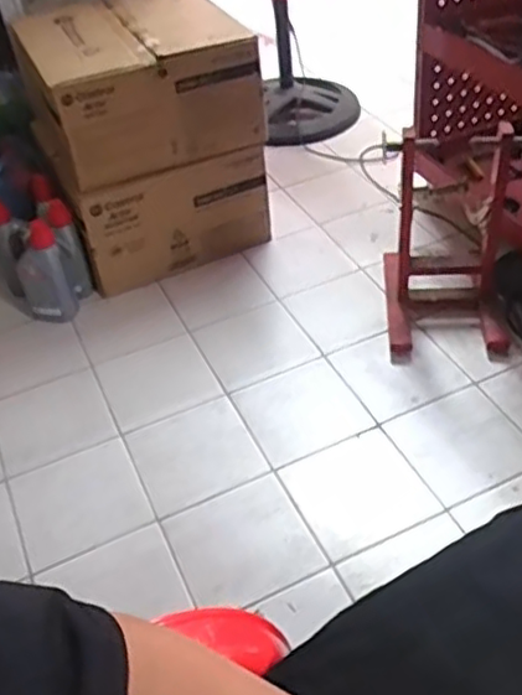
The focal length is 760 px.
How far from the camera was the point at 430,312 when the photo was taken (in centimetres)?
153.2

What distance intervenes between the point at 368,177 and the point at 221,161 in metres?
0.565

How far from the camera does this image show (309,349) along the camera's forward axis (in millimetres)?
1507

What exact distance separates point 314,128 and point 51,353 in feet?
3.682

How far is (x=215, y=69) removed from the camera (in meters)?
1.484

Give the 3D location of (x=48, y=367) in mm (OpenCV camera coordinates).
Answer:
(-424, 39, 1529)

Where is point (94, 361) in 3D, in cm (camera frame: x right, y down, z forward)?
(-33.6, 2.7, 154.0)

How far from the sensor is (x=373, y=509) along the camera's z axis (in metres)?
1.188

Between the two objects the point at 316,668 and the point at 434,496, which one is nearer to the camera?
the point at 316,668

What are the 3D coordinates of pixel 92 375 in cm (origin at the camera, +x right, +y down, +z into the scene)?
(-32.8, 5.5, 148.4)

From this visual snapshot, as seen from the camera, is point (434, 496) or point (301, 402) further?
point (301, 402)

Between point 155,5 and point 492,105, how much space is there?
855mm

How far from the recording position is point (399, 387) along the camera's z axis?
1394mm

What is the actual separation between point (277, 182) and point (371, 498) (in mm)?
1068

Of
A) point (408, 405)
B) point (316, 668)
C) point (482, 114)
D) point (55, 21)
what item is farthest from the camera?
point (482, 114)

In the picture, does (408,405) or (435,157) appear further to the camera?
(435,157)

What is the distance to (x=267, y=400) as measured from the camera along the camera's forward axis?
4.664ft

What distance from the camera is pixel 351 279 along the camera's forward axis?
5.429ft

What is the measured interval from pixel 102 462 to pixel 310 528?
402 mm

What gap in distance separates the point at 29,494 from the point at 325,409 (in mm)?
550

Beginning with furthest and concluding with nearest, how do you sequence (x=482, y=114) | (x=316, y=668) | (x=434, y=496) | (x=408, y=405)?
(x=482, y=114) → (x=408, y=405) → (x=434, y=496) → (x=316, y=668)

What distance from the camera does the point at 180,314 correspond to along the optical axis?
1.647 metres

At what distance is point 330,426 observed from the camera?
4.418ft
